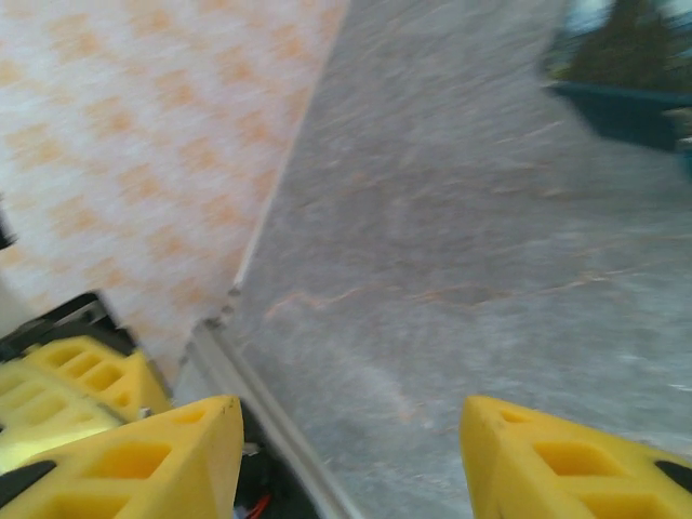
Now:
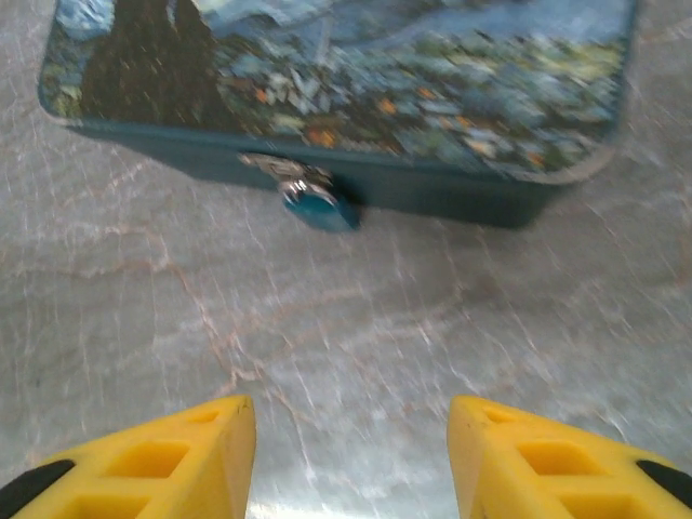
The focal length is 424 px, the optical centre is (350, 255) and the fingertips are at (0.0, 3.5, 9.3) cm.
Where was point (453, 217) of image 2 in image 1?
out of view
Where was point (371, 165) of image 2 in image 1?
out of view
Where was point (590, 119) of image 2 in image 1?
out of view
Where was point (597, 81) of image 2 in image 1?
out of view
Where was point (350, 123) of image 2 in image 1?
out of view
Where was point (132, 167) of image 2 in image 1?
[548, 124]
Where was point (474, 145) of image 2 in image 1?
out of view
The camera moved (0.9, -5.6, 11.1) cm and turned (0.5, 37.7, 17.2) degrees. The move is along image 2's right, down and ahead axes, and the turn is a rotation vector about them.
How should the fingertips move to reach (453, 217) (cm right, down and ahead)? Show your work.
Match in image 1: out of view, so can't triangulate
Estimated depth ~ 16.9 cm
Right of the camera = (x - centre x) * depth / focal length = (453 - 350) * 16.9 / 424 = 4.1 cm
Down from the camera = (y - centre y) * depth / focal length = (217 - 255) * 16.9 / 424 = -1.5 cm
Offset = (right, down, depth) - fingertips = (4.1, -1.5, 16.9) - (0.0, 3.5, 9.3) = (4.1, -5.0, 7.6) cm
Is that point where the fingertips would close? no
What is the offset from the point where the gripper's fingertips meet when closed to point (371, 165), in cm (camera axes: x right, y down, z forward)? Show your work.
Match in image 1: out of view, so can't triangulate
Estimated depth ~ 11.1 cm
Right of the camera = (x - centre x) * depth / focal length = (371 - 350) * 11.1 / 424 = 0.5 cm
Down from the camera = (y - centre y) * depth / focal length = (165 - 255) * 11.1 / 424 = -2.4 cm
Offset = (right, down, depth) - fingertips = (0.5, -2.4, 11.1) - (0.0, 3.5, 9.3) = (0.5, -5.9, 1.8) cm
Is that point where the fingertips would close? no
